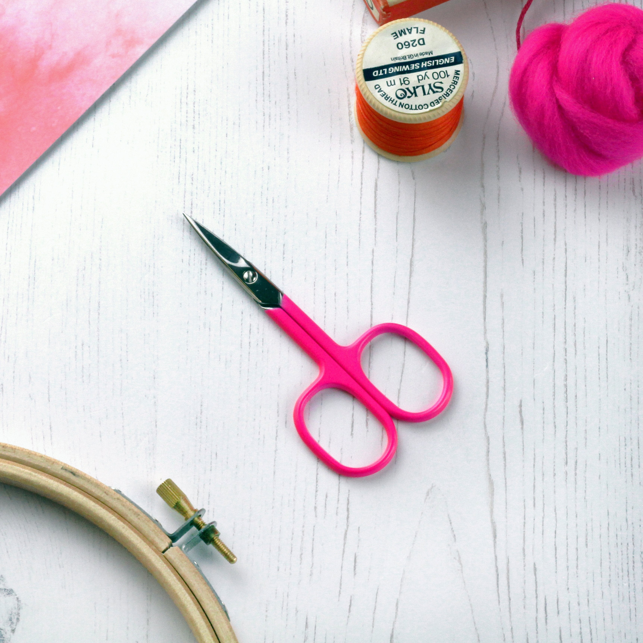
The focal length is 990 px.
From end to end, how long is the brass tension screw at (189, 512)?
It's 1.2 inches long.
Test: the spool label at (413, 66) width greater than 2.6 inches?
No.
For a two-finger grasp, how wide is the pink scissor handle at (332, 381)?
My estimate is 0.8 inches.
